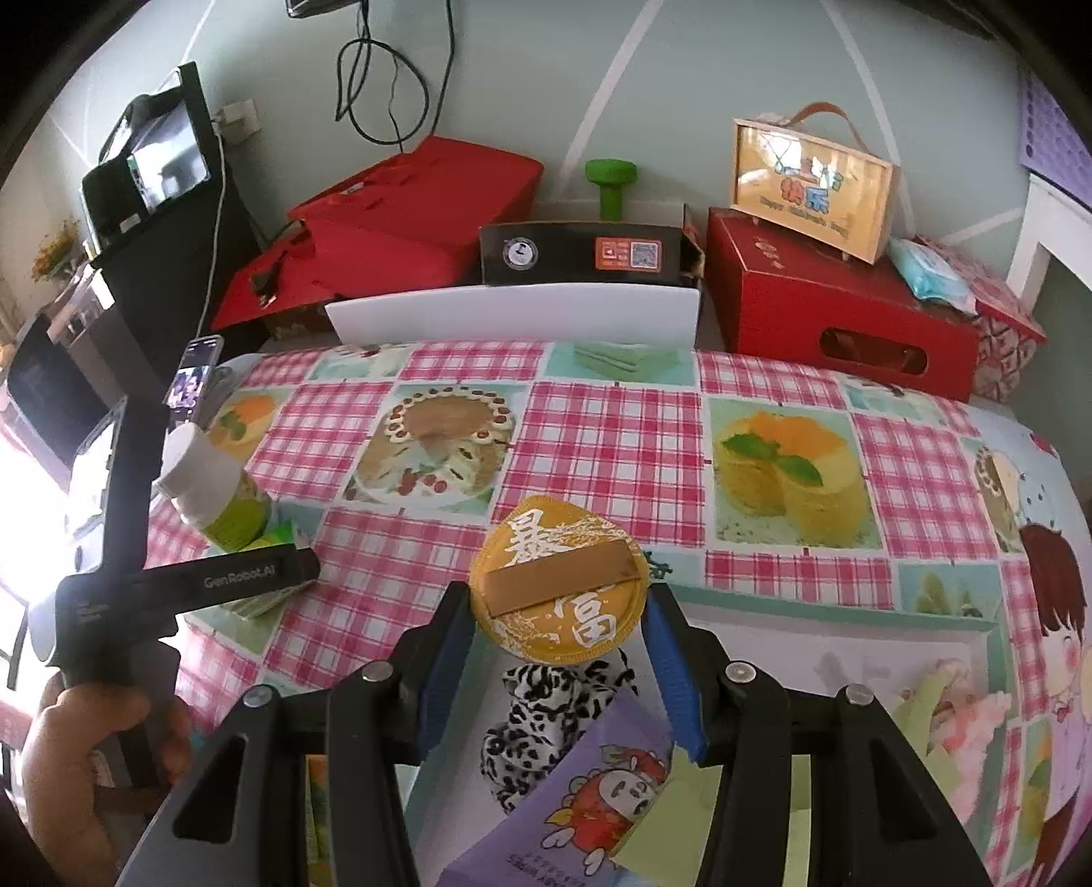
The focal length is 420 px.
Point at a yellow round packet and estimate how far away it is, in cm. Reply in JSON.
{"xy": [570, 630], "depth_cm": 10.5}
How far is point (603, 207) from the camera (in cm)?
50.2
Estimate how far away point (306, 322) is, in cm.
57.8
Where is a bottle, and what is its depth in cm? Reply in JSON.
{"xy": [213, 494], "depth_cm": 19.9}
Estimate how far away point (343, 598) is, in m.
0.223
